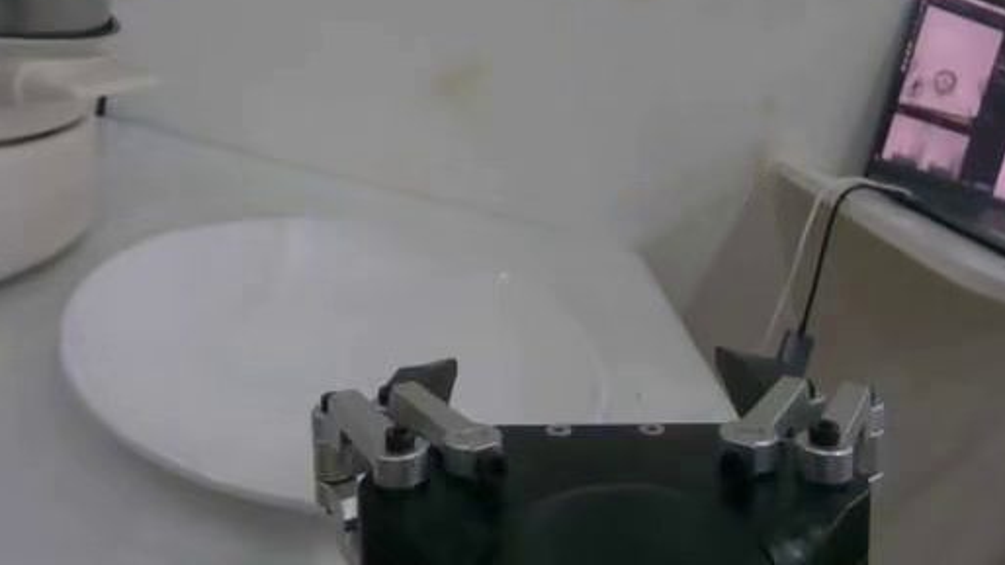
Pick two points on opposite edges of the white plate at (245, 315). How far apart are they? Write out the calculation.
True size ≈ 29.7 cm
Opposite edges: (63, 365), (601, 365)
Size in pixels = 601 − 63 = 538 px
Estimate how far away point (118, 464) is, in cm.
28.4
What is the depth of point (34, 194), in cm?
36.8
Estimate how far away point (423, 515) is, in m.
0.134
